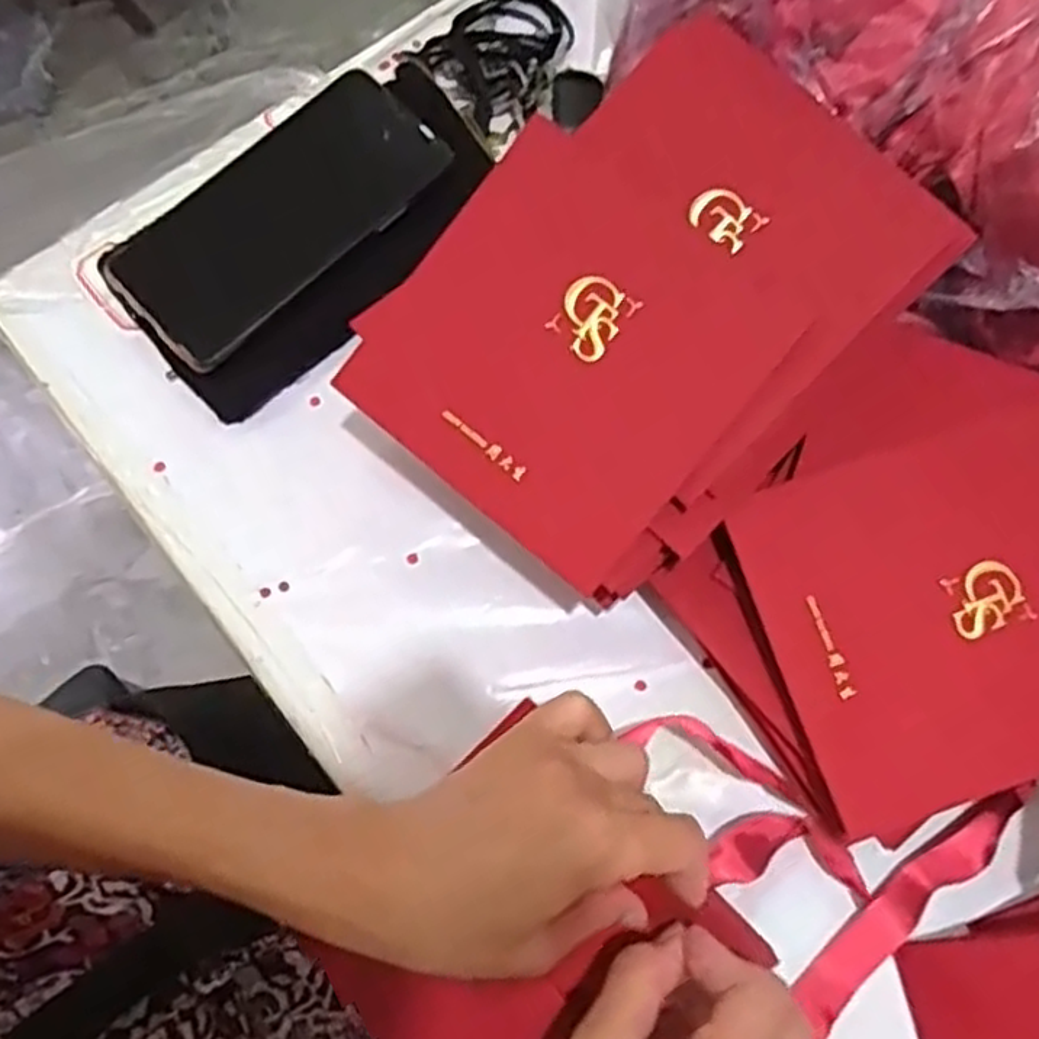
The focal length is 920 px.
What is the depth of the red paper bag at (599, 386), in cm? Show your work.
Edges: (358, 319), (656, 568)
Real span across the line of sight: about 15.5 cm
Span in the image = sqrt((656 - 358)^2 + (568 - 319)^2) = 388 px
Depth = focal length * real span / span in the image = 920 * 15.5 / 388 = 36.8 cm
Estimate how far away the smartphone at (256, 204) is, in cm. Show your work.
Edges: (145, 322), (407, 109)
Real span across the line of sight: about 16.6 cm
Span in the image = sqrt((407 - 145)^2 + (322 - 109)^2) = 338 px
Depth = focal length * real span / span in the image = 920 * 16.6 / 338 = 45.2 cm
